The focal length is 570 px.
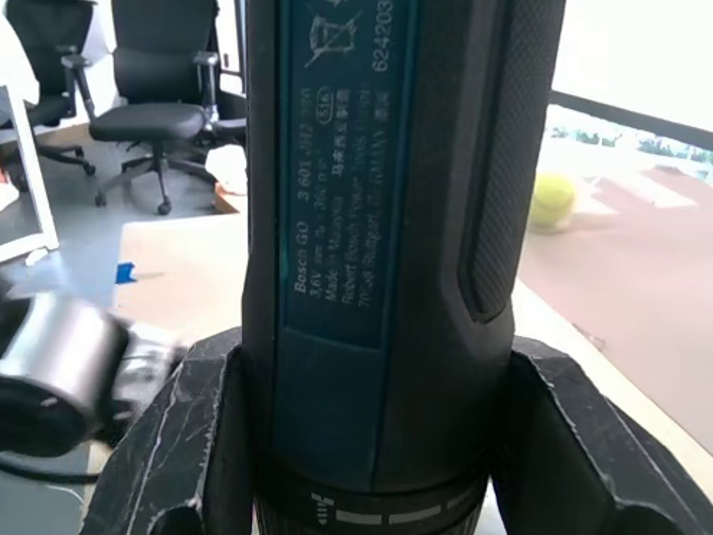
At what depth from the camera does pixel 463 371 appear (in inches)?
2.74

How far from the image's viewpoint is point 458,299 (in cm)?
6.5

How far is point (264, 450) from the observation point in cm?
8.0

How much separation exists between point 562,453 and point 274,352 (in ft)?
0.12

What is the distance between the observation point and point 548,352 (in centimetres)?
8.1

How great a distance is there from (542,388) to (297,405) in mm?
31

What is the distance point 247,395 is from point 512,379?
0.04 metres

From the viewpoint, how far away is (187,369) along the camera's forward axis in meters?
0.07

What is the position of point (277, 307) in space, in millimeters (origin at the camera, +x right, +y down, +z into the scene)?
(-10, 5, 68)

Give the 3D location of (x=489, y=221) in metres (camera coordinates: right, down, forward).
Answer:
(0.014, -0.005, 0.063)

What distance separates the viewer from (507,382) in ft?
0.26

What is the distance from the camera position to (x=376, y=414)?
0.227ft

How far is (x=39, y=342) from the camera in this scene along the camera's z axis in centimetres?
24.5

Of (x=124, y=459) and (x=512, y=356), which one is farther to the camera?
(x=512, y=356)

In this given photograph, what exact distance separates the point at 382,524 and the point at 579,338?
0.47 m

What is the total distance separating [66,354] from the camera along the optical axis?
0.820 feet

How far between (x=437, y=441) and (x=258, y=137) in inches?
1.73

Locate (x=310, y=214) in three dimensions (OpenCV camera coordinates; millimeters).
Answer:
(-5, -6, 63)

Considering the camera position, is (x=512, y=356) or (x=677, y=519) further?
(x=512, y=356)
